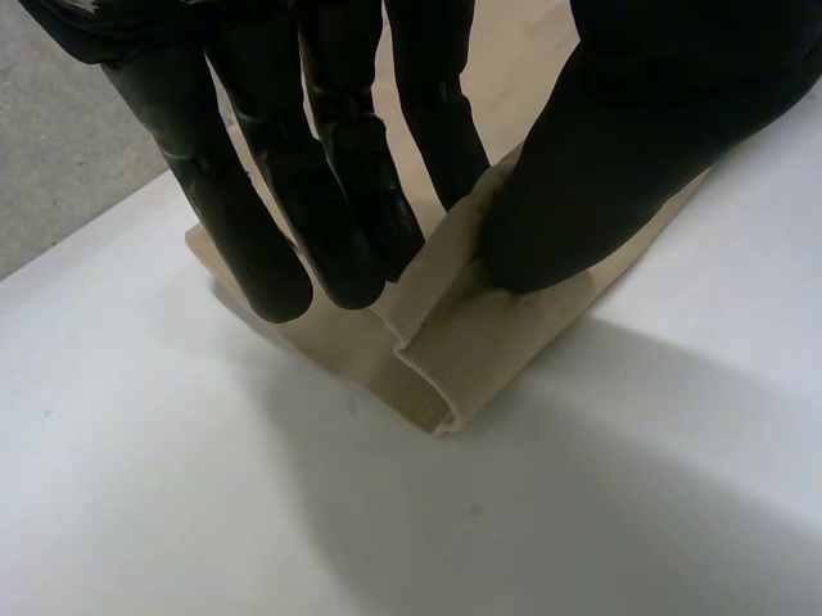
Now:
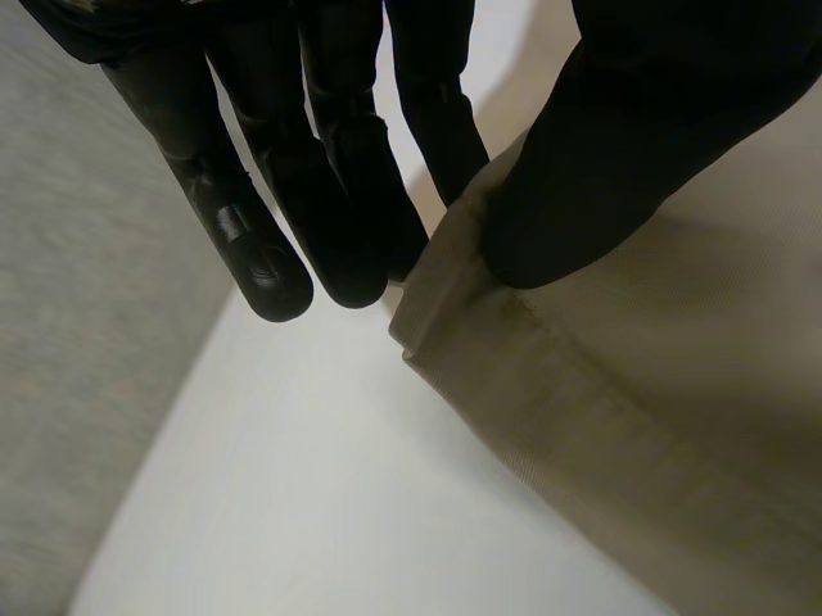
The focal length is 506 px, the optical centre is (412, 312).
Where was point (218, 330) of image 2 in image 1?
[101, 219]
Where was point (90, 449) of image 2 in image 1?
out of view
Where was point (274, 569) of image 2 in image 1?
out of view
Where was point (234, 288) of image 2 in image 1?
[144, 185]
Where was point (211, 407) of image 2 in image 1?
[37, 291]
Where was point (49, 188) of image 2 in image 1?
out of view
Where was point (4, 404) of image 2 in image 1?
out of view
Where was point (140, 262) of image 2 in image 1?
[43, 101]
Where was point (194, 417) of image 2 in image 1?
[13, 297]
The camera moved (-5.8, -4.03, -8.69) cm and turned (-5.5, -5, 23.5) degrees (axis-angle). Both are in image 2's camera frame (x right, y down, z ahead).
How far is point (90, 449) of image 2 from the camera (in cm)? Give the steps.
Same point in image 1: out of view, so can't triangulate
Depth ≈ 57.9 cm
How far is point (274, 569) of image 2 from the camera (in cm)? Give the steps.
Same point in image 1: out of view, so can't triangulate
Depth ≈ 34.8 cm
